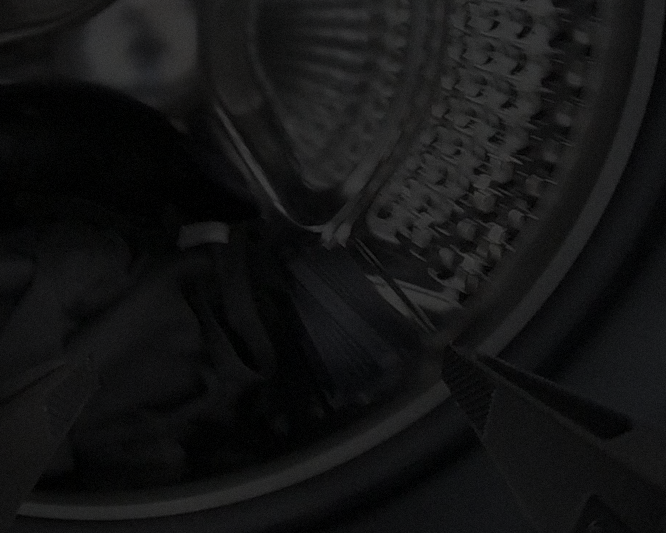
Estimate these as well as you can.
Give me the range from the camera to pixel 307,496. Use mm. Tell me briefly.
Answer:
Roughly 153 millimetres.
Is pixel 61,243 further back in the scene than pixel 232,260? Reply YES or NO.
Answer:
NO
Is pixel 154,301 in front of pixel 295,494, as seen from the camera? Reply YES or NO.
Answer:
NO
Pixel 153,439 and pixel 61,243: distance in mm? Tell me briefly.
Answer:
102 millimetres
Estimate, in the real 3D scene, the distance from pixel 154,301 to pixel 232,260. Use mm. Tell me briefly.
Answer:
approx 56 millimetres
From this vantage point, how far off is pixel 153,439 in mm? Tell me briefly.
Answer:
The camera is 165 millimetres from pixel 153,439.
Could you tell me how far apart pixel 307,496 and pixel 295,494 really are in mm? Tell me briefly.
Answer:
It's about 5 millimetres.
